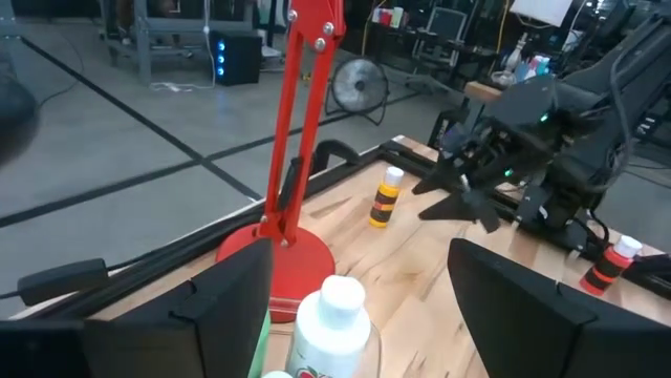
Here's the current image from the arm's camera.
Input: How far left or right, up or down, and forward or back must the fingertips move to reach the tall white bottle at 331,330? Reply in plain English.
Output: Roughly 1.4 cm to the left, 9.7 cm down and 7.2 cm forward.
Input: What about the yellow paint bottle at 390,185, within 84 cm of the jaw tips? (Y/N)
Output: Y
